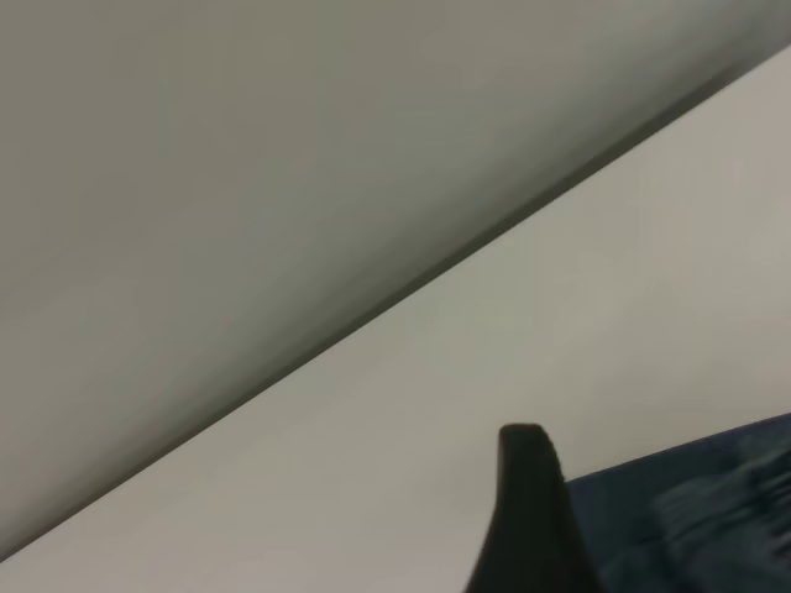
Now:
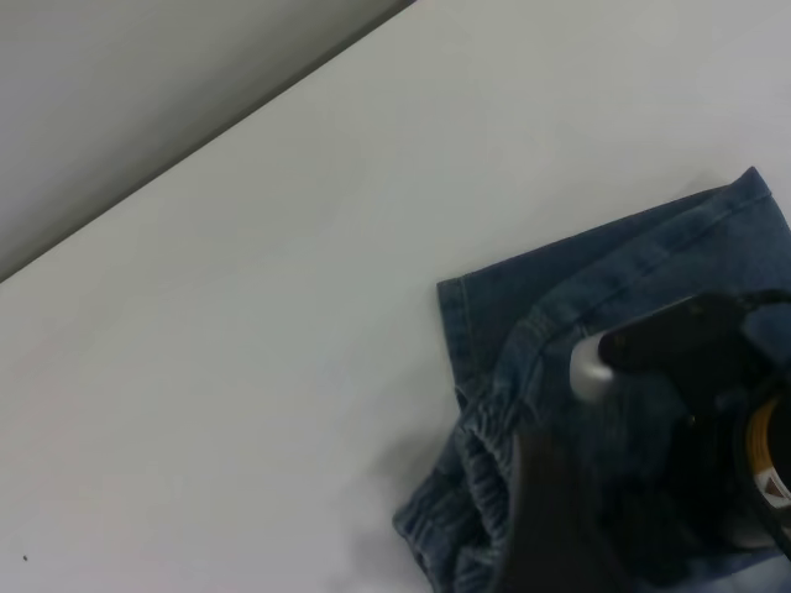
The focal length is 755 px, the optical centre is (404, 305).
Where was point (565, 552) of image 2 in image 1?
on the gripper
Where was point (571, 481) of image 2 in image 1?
on the gripper
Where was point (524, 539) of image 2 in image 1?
on the gripper
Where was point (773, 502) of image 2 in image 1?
on the gripper
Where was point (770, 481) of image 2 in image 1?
on the gripper
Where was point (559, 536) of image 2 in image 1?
on the gripper
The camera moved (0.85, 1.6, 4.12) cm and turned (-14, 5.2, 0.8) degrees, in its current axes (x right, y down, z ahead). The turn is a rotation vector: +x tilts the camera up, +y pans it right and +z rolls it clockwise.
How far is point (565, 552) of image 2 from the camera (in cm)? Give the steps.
Match in image 1: it moves with the camera, so can't triangulate
Depth ≈ 8.8 cm
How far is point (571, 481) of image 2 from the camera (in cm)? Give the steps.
Match in image 1: it moves with the camera, so can't triangulate
Depth ≈ 10.6 cm
